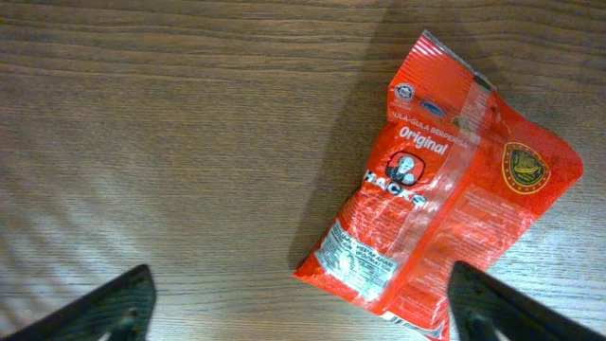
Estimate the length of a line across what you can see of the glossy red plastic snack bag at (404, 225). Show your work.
Physical size ≈ 14.4 cm
Opposite edges: (346, 299), (503, 102)
Size in pixels = √((503 - 346)² + (299 - 102)²) = 252 px
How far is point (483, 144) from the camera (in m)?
0.152
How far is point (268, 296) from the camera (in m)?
0.227
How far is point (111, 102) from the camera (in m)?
0.175
